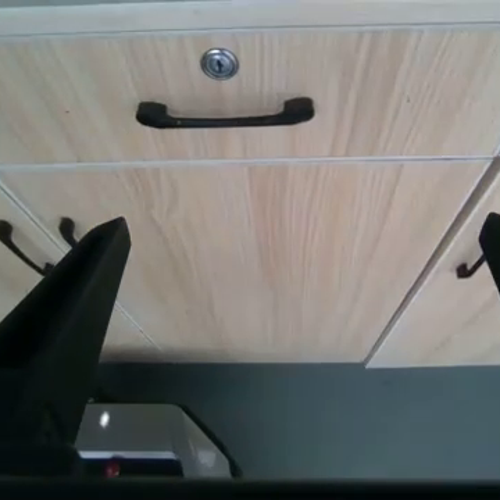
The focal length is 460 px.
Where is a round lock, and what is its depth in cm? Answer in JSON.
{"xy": [218, 63], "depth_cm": 29.6}
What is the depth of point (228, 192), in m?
0.43
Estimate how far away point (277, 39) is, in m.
0.28
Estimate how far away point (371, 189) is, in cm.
43.2
